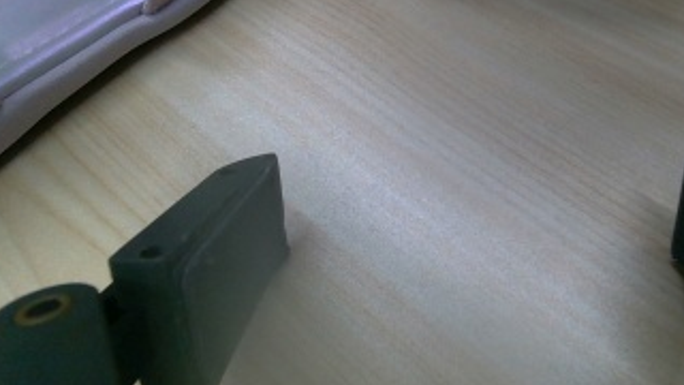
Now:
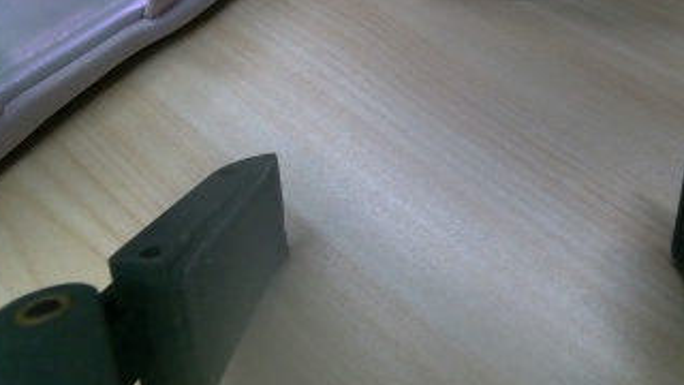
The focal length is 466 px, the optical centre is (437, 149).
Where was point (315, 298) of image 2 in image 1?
[312, 290]
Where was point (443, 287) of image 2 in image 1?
[440, 279]
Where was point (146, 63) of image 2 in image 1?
[144, 59]
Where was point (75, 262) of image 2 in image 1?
[75, 255]
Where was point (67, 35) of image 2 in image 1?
[65, 31]
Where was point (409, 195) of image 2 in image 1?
[406, 189]
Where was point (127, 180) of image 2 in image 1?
[125, 175]
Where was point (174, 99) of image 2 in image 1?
[172, 95]
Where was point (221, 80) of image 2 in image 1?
[219, 75]
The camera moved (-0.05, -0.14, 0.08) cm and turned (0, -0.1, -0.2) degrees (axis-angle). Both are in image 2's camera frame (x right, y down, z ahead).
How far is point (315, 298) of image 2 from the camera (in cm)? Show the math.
In image 1: (312, 290)
Lens distortion: small
Corrected for the turn = (312, 290) rotated by (0, 0.1, 0.2) degrees = (312, 289)
Disparity in y = 289 - 298 = -9 px, too small to triangulate
Depth by eye ≈ 9.5 cm
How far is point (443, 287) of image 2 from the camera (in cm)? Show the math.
In image 1: (440, 279)
Lens distortion: small
Corrected for the turn = (440, 279) rotated by (0, 0.1, 0.2) degrees = (440, 279)
Disparity in y = 279 - 287 = -8 px, too small to triangulate
Depth by eye ≈ 9.6 cm
